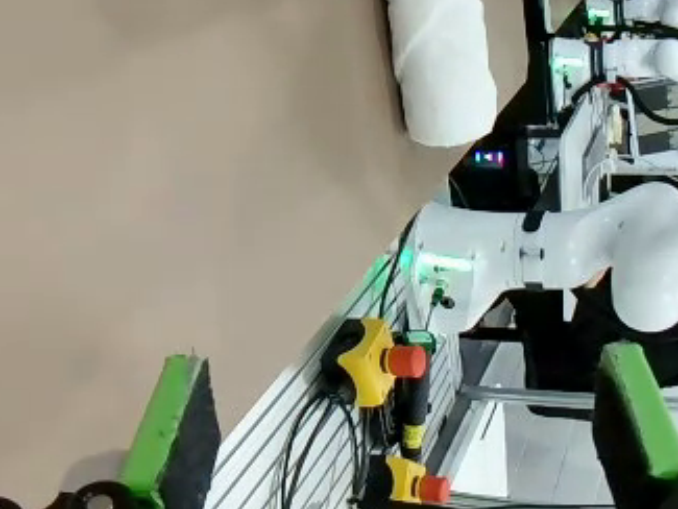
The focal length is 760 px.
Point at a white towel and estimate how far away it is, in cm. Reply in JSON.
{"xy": [437, 19], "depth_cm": 59.5}
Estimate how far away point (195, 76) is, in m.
0.388
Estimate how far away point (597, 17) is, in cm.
263.8
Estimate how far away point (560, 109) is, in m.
2.226
